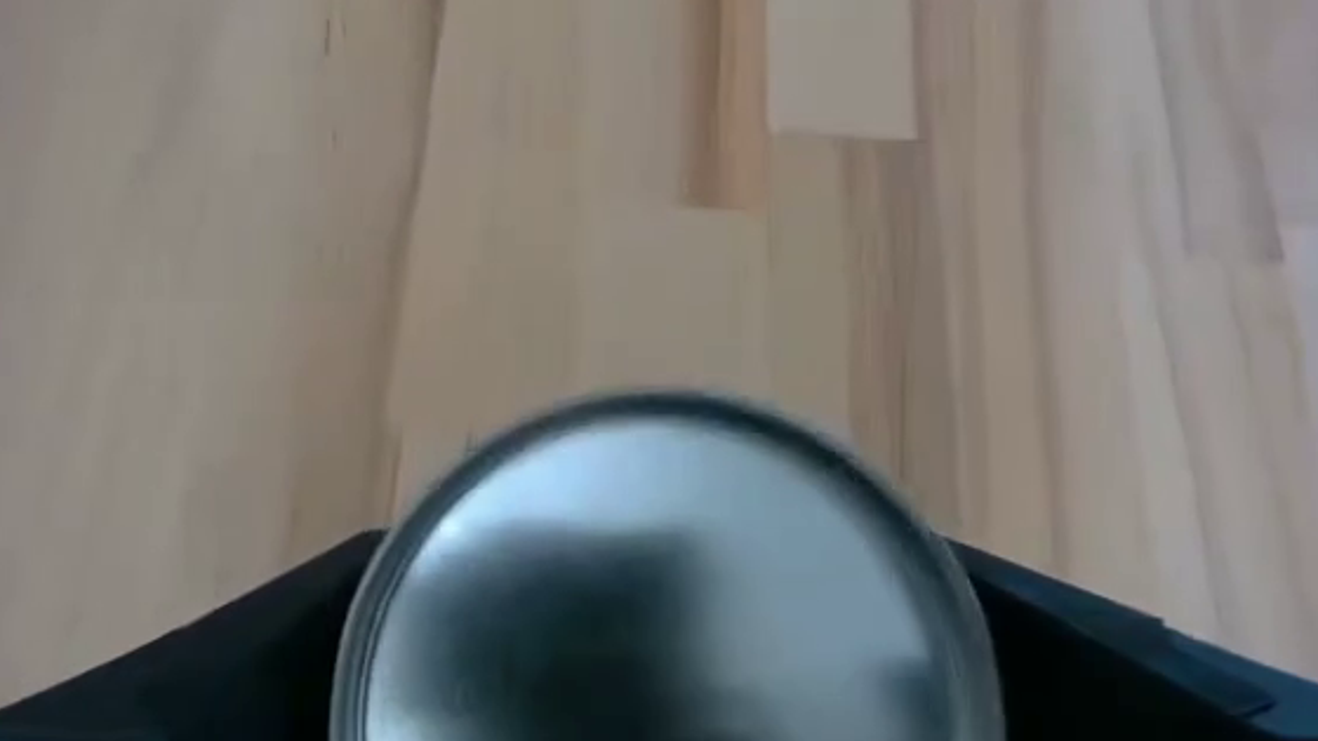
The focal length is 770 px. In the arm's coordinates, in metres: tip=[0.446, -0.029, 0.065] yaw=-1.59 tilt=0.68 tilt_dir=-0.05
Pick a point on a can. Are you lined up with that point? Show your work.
Can: pixel (667, 655)
Going straight down, the gripper lands at: (659, 557)
Gap right in the image ≈ -0.002 m
Gap up in the image ≈ -0.014 m
Image right, in the arm's axes = (cos(yaw), sin(yaw)) = (cos(-1.59), sin(-1.59)) = (-0.019, -1.000)
Image up, in the arm's axes = (-sin(yaw), cos(yaw)) = (1.000, -0.019)
Move = gap right · image right + gap up · image up = -0.002 · (-0.019, -1.000) + (-0.014) · (1.000, -0.019) = (-0.014, 0.002) m
New position = tip + move = (0.446, -0.029) + (-0.014, 0.002) = (0.432, -0.027) m
Distance to move = √((-0.014)² + 0.002²) = 0.014 m
Lined up (within 0.02 m)? 0.014 < 0.02, so yes
